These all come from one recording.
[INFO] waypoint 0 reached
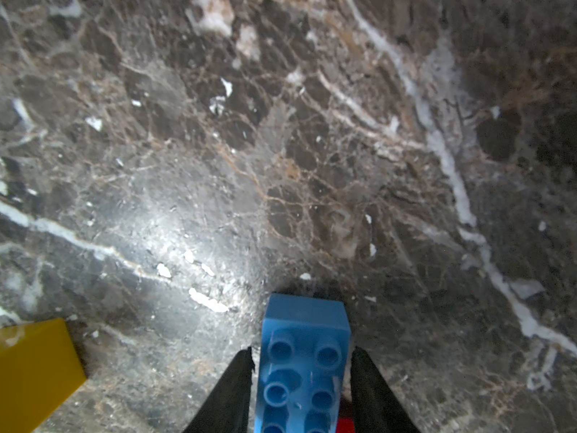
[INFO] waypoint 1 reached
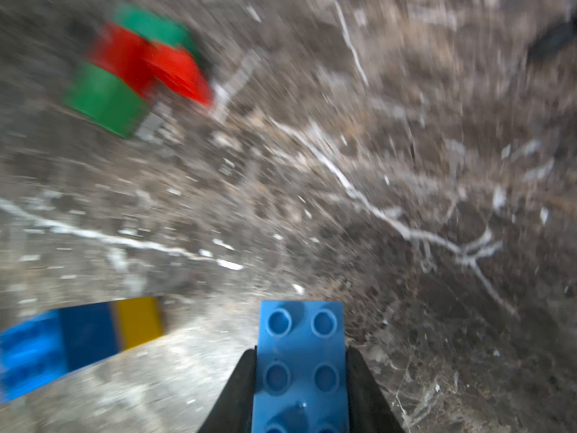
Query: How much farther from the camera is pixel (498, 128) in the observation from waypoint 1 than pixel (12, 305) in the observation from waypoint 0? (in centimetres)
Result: 6.9 cm.
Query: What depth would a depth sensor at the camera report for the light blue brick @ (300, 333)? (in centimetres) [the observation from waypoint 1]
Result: ~8.6 cm.
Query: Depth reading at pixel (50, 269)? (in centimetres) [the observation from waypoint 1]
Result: ~22.1 cm.
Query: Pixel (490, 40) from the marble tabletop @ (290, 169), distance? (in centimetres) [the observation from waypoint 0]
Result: ~8.1 cm.
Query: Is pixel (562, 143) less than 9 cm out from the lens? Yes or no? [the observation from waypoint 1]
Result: No.
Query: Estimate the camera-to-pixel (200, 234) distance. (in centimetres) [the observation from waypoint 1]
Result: ~20.5 cm.
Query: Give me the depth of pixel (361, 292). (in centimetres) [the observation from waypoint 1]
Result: ~17.7 cm.
